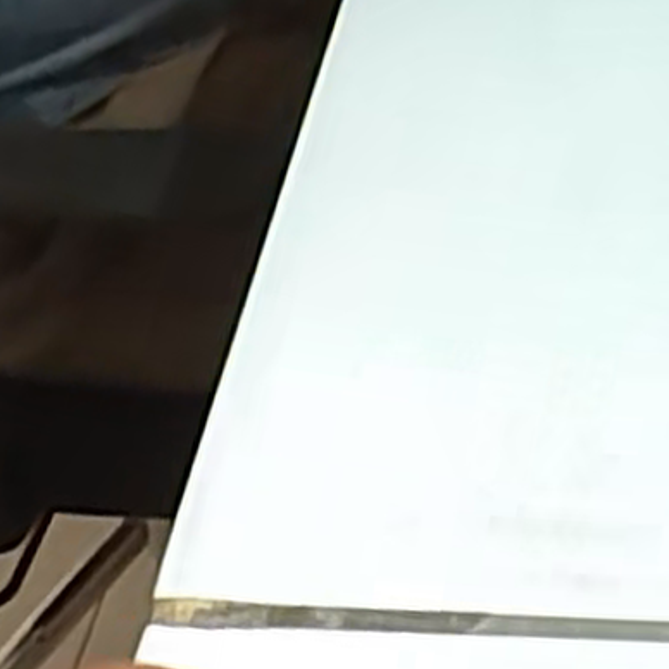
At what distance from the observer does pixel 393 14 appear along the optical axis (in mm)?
565

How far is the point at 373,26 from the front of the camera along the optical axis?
0.569 m

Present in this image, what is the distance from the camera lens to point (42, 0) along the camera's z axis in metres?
0.666

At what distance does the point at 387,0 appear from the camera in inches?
21.88
